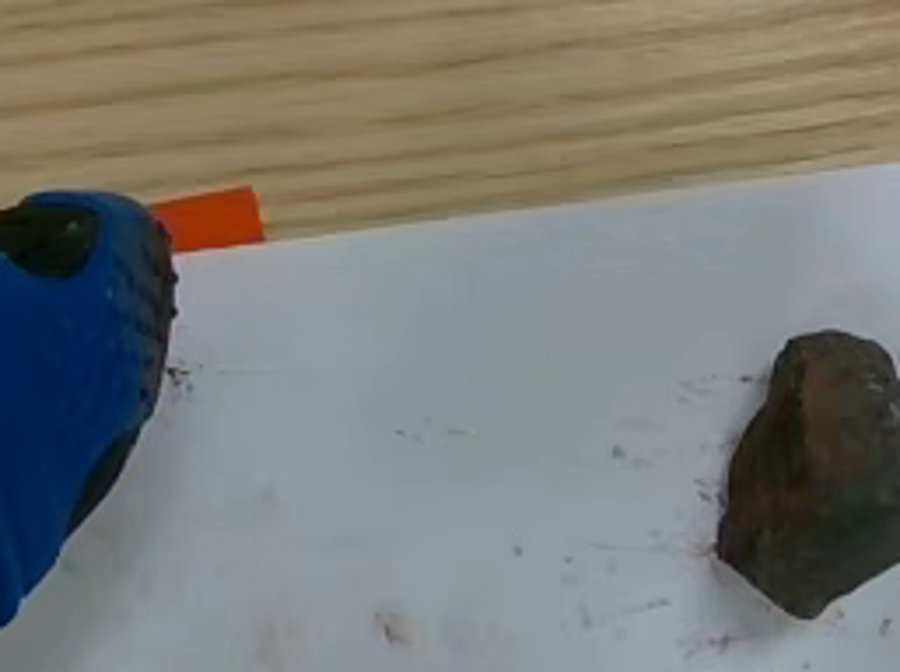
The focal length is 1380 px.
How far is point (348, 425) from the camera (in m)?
0.151
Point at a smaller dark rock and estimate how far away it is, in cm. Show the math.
Pixel: (821, 491)
Edge pixels: (776, 604), (889, 359)
Size in pixels = √((889 - 776)² + (604 - 359)²) = 270 px
Actual size ≈ 2.8 cm
Depth = focal length · actual size / size in pixels = 1380 · 2.8 / 270 = 14.3 cm
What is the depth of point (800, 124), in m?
0.156
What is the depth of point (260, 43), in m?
0.152
